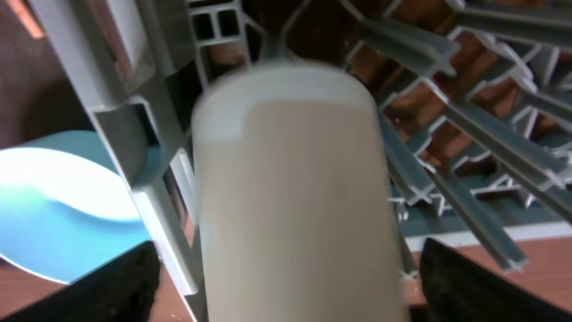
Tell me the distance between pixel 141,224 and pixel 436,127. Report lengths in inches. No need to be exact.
9 inches
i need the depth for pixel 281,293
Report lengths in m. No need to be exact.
0.07 meters
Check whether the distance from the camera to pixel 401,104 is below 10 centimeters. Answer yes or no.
No
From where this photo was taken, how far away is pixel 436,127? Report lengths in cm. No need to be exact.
19 centimeters
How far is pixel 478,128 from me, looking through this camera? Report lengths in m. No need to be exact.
0.15 meters
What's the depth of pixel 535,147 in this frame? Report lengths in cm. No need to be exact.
12 centimeters
